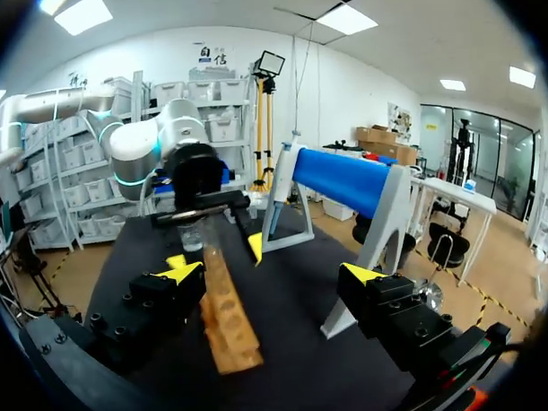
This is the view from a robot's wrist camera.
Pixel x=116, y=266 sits 0.37 meters from the camera.
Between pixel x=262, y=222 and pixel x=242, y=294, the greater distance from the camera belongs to pixel x=262, y=222.
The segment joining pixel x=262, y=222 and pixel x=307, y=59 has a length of 2.84 meters.
